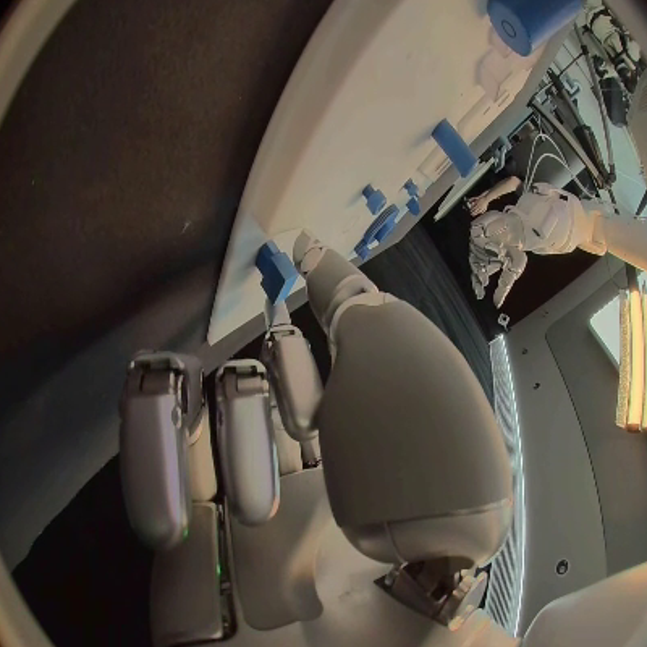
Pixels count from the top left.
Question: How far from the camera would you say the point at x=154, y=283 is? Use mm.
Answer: 84 mm

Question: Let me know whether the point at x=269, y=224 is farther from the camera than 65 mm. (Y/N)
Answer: Y

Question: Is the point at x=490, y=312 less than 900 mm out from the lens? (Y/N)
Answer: N

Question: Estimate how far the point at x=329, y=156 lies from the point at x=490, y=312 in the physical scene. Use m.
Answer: 3.028 m

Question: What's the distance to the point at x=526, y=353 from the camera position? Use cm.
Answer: 168.8 cm

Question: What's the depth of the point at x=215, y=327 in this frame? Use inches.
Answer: 6.3 in

